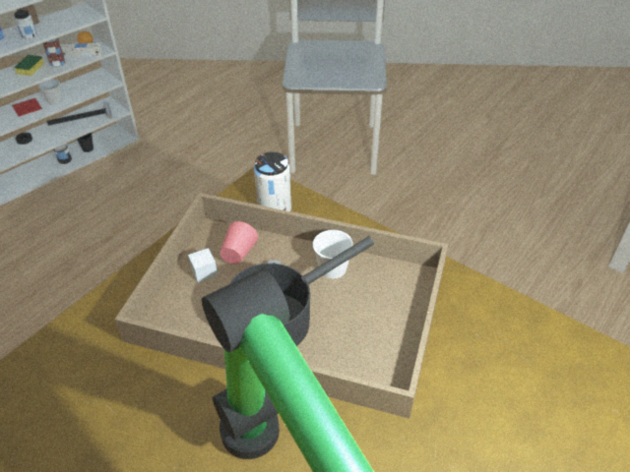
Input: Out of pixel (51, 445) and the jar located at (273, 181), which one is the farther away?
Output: The jar located at (273, 181).
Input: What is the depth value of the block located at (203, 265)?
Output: 1.40m.
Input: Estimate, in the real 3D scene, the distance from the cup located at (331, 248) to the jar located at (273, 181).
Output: 0.21m.
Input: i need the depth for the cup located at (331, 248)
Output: 1.45m.
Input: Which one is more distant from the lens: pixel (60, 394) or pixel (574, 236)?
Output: Pixel (574, 236).
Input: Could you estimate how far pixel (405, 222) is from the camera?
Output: 2.74m.
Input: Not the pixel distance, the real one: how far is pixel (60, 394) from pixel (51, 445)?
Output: 0.11m.
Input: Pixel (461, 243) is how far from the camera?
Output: 2.65m.
